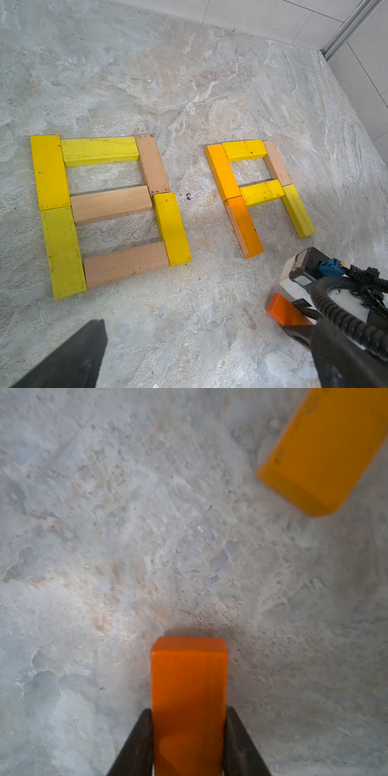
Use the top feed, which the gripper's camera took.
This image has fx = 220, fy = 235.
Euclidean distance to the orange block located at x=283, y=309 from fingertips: 23.4 centimetres
